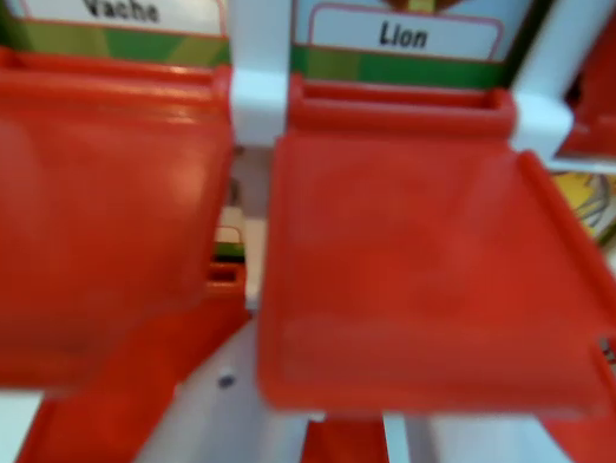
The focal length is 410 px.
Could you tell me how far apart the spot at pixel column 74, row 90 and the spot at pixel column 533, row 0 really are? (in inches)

1.9 in

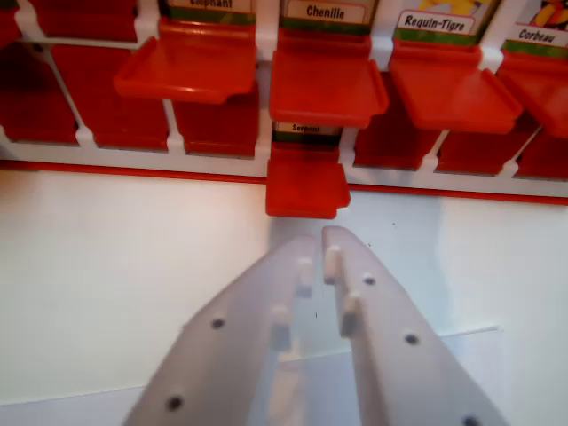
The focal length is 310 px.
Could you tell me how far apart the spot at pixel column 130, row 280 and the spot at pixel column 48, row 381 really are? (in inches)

2.4 in

